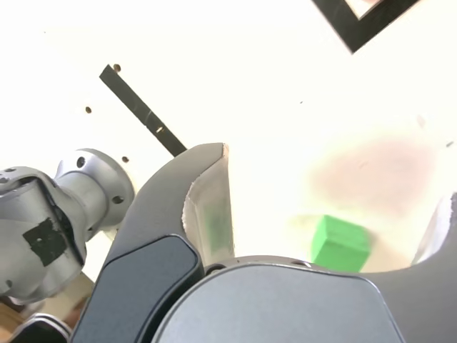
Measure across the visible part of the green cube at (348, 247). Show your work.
Actual size ≈ 5.2 cm
Endpoints: (314, 237), (368, 254)
Size in pixels = √((368 − 314)² + (254 − 237)²) = 57 px
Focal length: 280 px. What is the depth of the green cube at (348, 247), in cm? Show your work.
Depth = focal length × actual size ÷ size in pixels = 280 × 5.2 ÷ 57 = 25.5 cm
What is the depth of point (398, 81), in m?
0.216
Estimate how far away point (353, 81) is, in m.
0.225
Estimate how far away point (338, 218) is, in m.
0.280
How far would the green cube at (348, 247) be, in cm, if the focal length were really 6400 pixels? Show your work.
Depth = focal length × actual size ÷ size in pixels = 6400 × 5.2 ÷ 57 = 583.9 cm
